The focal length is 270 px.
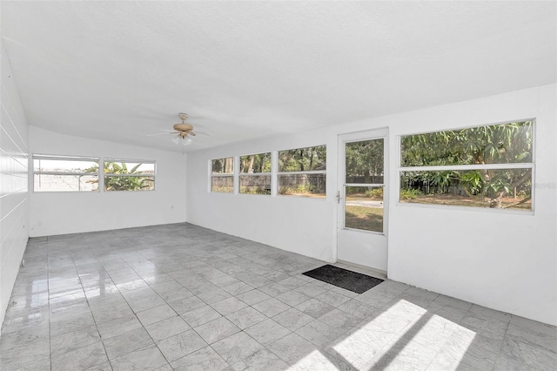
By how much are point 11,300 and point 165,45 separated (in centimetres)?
325

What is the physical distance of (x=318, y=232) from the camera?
15.4 ft

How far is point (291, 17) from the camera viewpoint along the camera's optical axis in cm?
178

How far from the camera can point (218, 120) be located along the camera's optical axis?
4.59m

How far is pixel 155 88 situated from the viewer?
3.29 meters

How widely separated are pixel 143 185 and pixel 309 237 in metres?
5.57

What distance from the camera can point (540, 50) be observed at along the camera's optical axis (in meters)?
2.00

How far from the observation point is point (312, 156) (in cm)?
493

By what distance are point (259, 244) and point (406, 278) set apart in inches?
120

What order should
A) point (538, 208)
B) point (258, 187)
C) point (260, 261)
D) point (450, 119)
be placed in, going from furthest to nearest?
point (258, 187)
point (260, 261)
point (450, 119)
point (538, 208)

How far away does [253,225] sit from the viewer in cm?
609

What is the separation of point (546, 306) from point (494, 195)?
1.14 metres

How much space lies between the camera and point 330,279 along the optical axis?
3715 millimetres

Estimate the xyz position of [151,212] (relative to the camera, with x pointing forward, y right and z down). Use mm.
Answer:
(8031, -3795, 795)

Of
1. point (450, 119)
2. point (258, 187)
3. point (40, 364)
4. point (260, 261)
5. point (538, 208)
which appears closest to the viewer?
point (40, 364)

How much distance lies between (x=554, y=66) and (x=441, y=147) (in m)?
1.26

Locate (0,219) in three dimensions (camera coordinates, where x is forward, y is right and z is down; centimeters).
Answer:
(240, -249, 30)

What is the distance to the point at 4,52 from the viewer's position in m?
2.59

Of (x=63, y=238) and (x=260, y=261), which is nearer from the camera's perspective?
(x=260, y=261)

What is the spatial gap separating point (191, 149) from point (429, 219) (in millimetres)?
6474

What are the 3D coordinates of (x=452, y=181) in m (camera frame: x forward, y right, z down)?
(3.27, 2.13, -0.05)

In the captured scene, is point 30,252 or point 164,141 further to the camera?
point 164,141

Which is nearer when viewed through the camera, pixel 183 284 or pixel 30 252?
pixel 183 284
